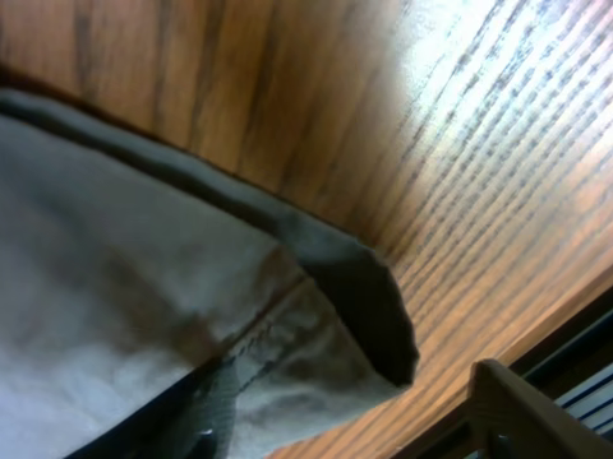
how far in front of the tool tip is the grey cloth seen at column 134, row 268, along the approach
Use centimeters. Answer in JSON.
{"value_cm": 0.8}
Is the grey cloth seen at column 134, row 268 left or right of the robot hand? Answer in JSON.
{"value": "left"}
